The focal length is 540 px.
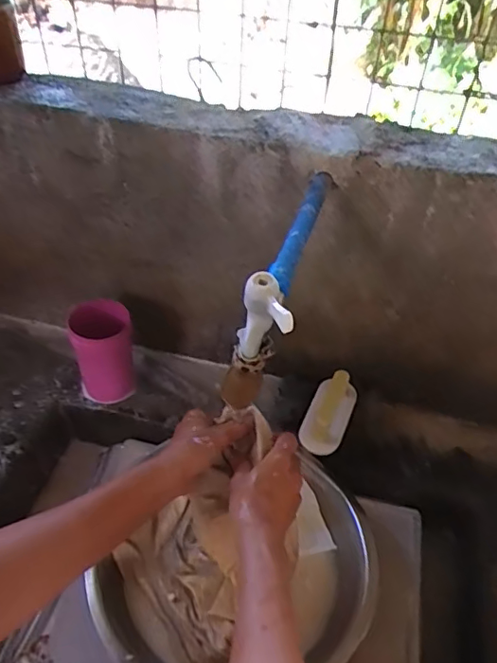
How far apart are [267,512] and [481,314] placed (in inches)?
15.99

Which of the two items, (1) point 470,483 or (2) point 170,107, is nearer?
(2) point 170,107

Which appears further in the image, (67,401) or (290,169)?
(67,401)

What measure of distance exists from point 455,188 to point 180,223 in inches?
13.17

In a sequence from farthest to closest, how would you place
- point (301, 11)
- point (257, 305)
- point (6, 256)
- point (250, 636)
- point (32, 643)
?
1. point (6, 256)
2. point (301, 11)
3. point (32, 643)
4. point (257, 305)
5. point (250, 636)

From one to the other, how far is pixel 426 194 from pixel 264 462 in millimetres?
346

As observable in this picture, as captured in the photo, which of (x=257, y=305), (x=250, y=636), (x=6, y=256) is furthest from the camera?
(x=6, y=256)

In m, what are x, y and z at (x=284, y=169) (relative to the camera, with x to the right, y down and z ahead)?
(0.041, -0.186, 0.625)

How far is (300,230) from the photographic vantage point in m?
0.547

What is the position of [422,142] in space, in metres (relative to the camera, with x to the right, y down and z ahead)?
(0.196, -0.213, 0.620)

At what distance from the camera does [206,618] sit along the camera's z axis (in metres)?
0.607

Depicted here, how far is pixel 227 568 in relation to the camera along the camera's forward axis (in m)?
0.599

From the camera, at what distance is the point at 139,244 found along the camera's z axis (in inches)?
29.30

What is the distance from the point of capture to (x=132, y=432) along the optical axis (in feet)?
2.628

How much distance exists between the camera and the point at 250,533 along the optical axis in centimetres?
44.9

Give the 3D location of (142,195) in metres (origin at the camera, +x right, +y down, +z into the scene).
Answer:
(-0.137, -0.175, 0.693)

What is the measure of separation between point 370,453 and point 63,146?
579 millimetres

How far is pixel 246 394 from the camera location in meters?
0.500

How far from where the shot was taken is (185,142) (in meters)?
0.617

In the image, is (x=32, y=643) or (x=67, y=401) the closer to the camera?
(x=32, y=643)

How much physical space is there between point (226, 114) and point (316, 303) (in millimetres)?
271

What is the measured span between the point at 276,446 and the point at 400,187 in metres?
0.314

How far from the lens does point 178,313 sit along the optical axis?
81.6cm
